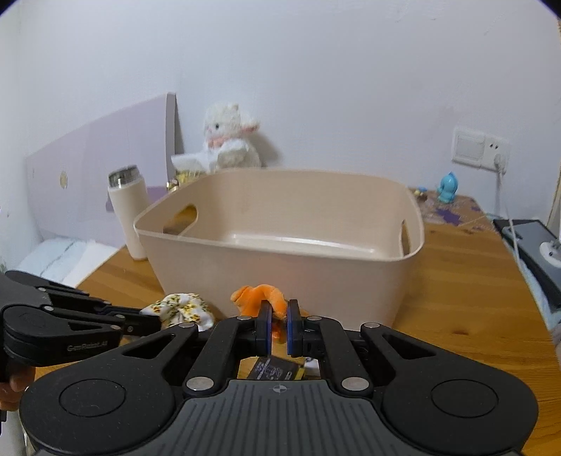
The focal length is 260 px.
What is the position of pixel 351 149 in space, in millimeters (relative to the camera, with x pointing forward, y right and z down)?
(604, 172, -192)

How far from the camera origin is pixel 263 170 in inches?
14.40

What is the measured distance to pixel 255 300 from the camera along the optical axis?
0.432 ft

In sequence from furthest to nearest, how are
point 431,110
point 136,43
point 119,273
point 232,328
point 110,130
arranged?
point 110,130
point 136,43
point 431,110
point 119,273
point 232,328

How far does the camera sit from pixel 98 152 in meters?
0.77

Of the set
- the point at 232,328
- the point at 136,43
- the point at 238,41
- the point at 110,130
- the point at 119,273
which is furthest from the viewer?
the point at 110,130

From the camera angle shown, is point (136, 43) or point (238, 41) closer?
point (238, 41)

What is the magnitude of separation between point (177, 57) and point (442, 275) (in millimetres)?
820

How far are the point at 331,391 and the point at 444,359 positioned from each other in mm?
36

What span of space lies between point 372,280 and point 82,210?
3.879 ft

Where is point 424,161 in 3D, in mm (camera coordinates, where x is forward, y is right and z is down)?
(555, 347, -165)

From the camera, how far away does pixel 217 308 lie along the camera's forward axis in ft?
0.81

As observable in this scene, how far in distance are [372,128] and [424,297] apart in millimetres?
431

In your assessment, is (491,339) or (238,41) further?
(238,41)

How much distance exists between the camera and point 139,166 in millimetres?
723

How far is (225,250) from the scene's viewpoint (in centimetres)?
19.5

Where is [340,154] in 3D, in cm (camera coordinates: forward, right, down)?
(62.0, 14.6, -18.1)

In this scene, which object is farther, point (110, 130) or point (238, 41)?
point (110, 130)

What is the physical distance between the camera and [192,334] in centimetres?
8.2

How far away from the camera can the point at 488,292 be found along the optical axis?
26.2 cm

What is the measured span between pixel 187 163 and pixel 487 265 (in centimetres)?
61.3

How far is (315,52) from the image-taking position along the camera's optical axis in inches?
20.18

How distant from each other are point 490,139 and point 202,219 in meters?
0.66
